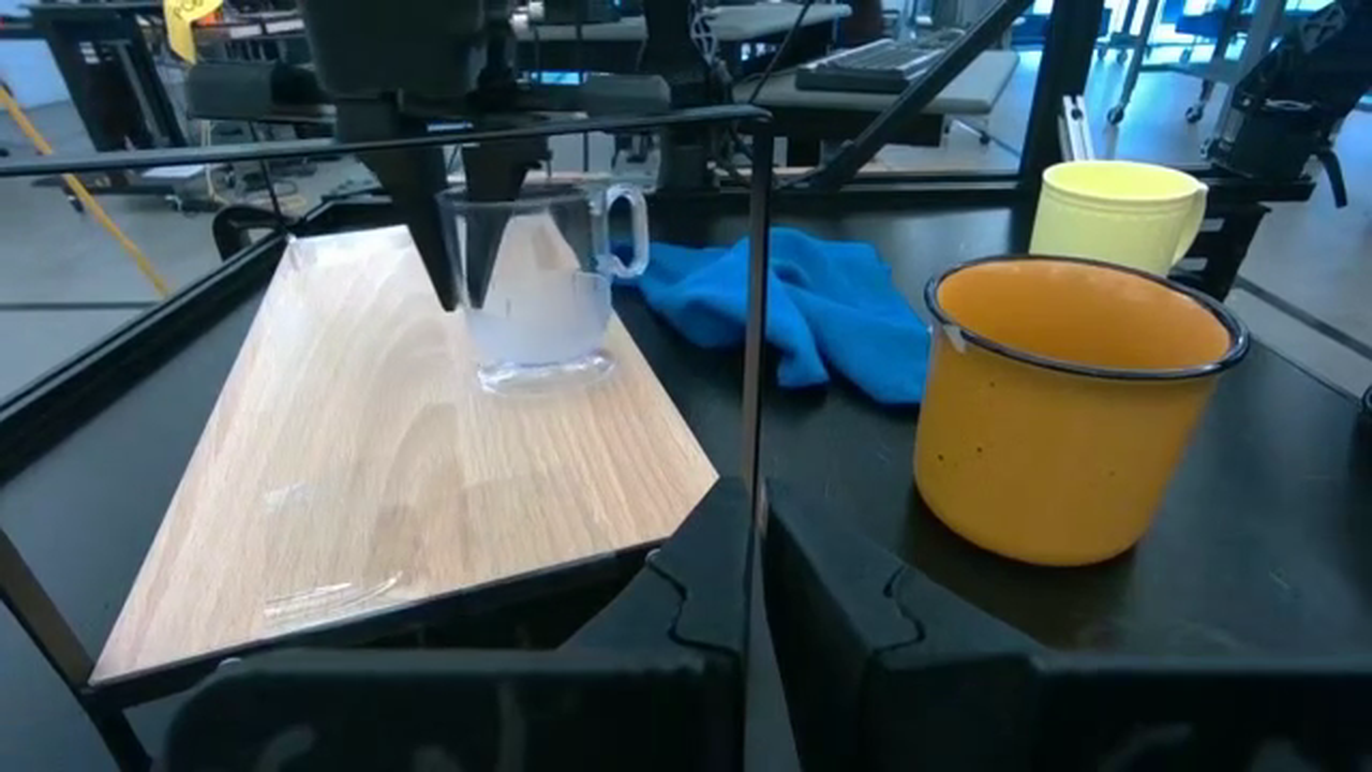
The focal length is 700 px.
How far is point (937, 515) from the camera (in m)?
0.310
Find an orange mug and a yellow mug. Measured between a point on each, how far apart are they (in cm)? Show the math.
Orange mug: pixel (1068, 331), depth ≈ 31.2 cm
Yellow mug: pixel (1122, 206), depth ≈ 41.2 cm
Offset across the image ≈ 12.0 cm
Depth offset = 41.2 − 31.2 = 10.0 cm
Distance = √(offset across the image² + depth offset²) = √(12.0² + 10.0²) = 15.6 cm
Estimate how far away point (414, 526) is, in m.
0.255
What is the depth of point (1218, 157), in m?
0.774
